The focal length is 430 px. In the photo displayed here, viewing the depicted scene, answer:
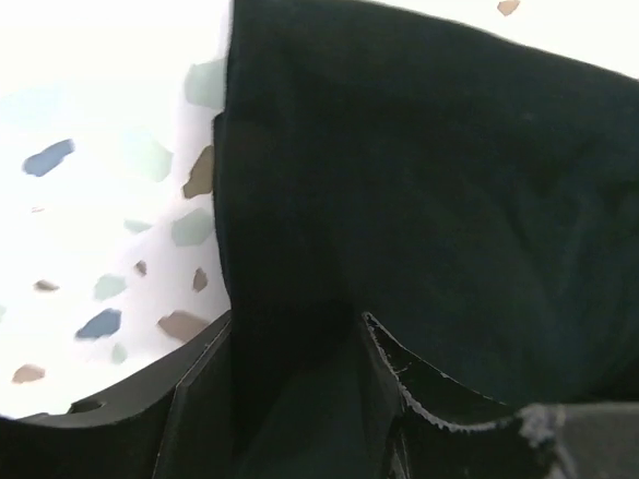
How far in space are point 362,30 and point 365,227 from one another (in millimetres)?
66

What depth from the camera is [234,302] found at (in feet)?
0.48

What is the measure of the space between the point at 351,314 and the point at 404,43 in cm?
9.7

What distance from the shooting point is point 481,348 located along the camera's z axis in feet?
0.60

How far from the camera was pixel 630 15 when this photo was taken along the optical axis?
0.17 metres

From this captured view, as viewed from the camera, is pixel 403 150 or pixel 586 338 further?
pixel 586 338

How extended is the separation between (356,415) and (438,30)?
0.15 metres

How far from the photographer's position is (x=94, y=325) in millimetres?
146

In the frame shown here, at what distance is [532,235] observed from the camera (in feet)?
0.58

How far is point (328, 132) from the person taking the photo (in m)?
0.14

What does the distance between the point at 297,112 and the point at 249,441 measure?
0.395 feet

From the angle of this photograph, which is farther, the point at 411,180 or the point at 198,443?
the point at 411,180

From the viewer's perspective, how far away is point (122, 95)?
12.7 centimetres

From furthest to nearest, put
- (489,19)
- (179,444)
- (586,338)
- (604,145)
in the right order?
(586,338)
(604,145)
(489,19)
(179,444)

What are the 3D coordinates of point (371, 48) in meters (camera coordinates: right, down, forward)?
(0.017, -0.062, 0.139)

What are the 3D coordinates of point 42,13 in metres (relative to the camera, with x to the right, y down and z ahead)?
(-0.075, -0.061, 0.115)

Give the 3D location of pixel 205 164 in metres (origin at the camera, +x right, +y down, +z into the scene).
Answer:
(-0.037, -0.025, 0.141)

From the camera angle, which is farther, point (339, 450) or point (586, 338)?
point (586, 338)

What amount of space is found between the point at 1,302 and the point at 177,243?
57mm

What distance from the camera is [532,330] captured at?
18.8 centimetres

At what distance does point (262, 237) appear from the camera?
0.473ft

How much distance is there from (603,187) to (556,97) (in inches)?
1.88

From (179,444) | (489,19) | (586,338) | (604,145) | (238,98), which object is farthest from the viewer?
(586,338)
